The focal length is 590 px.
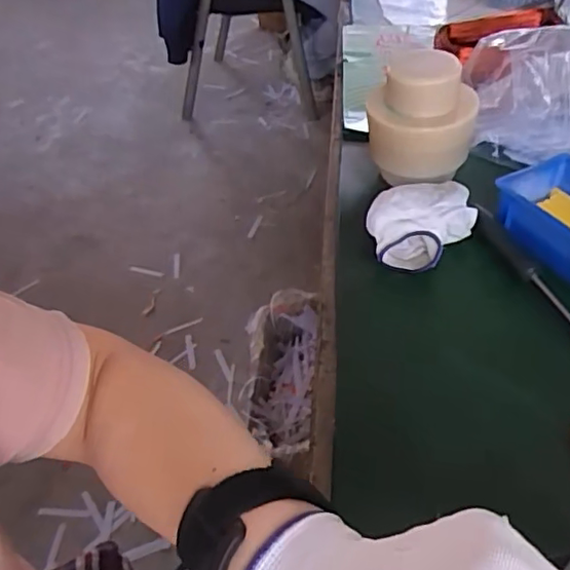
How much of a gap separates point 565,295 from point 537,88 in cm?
23.6

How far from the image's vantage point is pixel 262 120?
2.511 meters

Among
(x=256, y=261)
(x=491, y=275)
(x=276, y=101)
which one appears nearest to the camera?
(x=491, y=275)

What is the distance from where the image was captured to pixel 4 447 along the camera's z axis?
0.959ft

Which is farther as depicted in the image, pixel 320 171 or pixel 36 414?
pixel 320 171

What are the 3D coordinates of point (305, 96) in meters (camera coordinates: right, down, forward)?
(0.093, -0.855, 2.634)

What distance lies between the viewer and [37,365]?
29.4cm

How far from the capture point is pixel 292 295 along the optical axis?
1308 mm

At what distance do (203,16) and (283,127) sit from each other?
1.728ft

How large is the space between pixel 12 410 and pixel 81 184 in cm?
205.8

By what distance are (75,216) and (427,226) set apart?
174.8cm

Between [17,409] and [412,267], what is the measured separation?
380 mm

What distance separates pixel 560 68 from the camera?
24.10 inches

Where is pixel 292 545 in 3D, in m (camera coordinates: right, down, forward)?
(0.003, 0.094, 0.214)

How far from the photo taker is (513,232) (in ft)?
1.827

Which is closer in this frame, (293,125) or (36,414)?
(36,414)

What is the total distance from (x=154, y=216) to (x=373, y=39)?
1.235 meters

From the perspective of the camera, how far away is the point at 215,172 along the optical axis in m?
2.223

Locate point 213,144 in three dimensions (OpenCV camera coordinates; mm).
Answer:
(-289, -567, 2357)

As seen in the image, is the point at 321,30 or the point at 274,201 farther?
the point at 321,30

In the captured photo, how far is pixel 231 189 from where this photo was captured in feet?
6.985

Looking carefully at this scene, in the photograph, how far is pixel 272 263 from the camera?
168.7 centimetres

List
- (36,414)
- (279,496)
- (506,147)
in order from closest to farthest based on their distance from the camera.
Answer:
(279,496)
(36,414)
(506,147)
